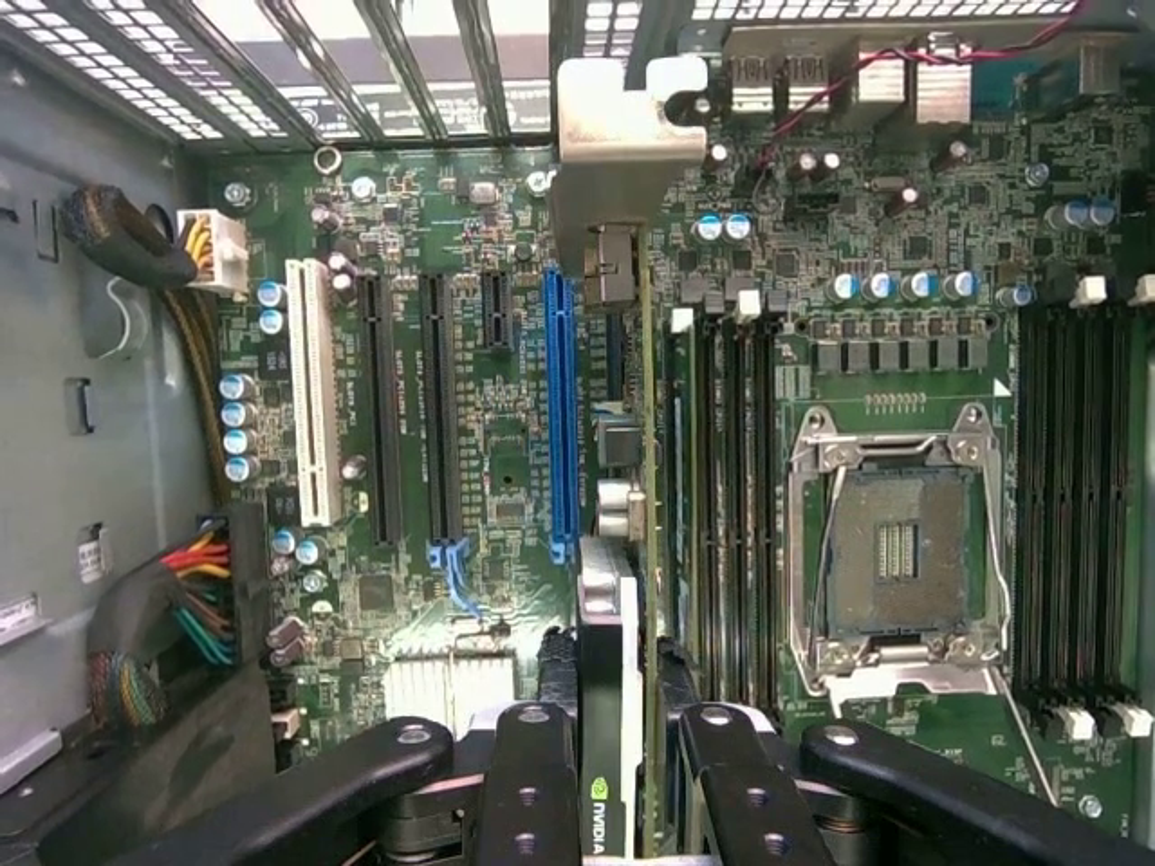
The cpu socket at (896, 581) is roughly 7.3 centimeters across.
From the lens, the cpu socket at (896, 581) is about 24.9 centimeters away.
